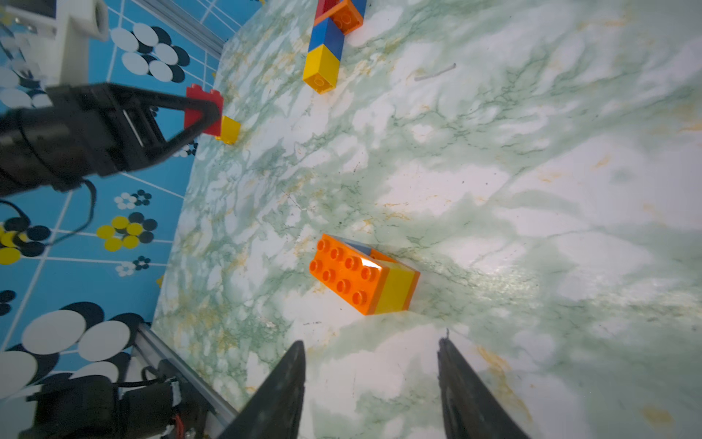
Q1. Judging by the camera view, is the yellow brick seen at (320, 75) farther away than 600 millimeters from the gripper's fingertips, straight-line?
A: Yes B: No
A1. B

Q2. How should the orange block seen at (352, 20) be displaced, using the camera's left/right, up/down and forward/back directions, so that it sits where the yellow brick seen at (320, 75) is?
A: left: 39 millimeters, down: 71 millimeters, back: 9 millimeters B: left: 39 millimeters, up: 71 millimeters, back: 9 millimeters C: right: 39 millimeters, up: 71 millimeters, back: 9 millimeters D: right: 39 millimeters, down: 71 millimeters, back: 9 millimeters
A2. A

